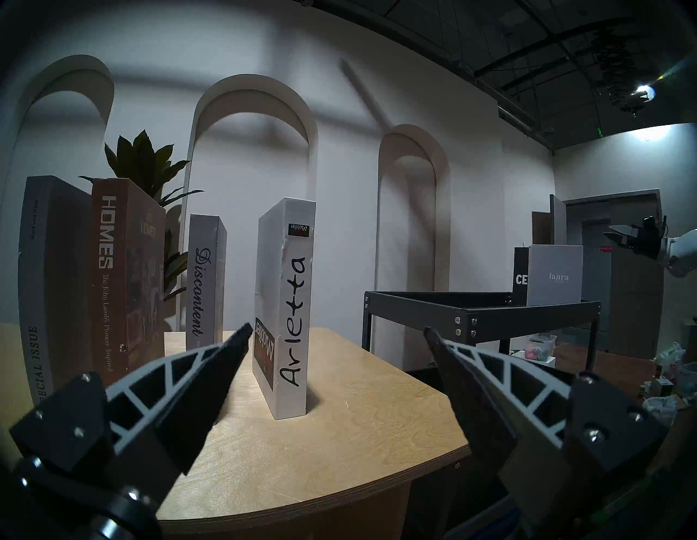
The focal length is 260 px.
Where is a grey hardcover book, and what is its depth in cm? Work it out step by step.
Pixel: (286, 227)
Endpoints: (277, 419), (287, 198)
Size in the image = √((287 − 277)² + (419 − 198)²) = 221 px
Actual size ≈ 26.9 cm
Depth = focal length × actual size ÷ size in the image = 260 × 26.9 ÷ 221 = 31.6 cm
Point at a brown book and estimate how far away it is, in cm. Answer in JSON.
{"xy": [127, 235], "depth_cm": 24.8}
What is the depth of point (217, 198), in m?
1.666
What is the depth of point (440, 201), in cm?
242.8
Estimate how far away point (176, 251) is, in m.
1.390
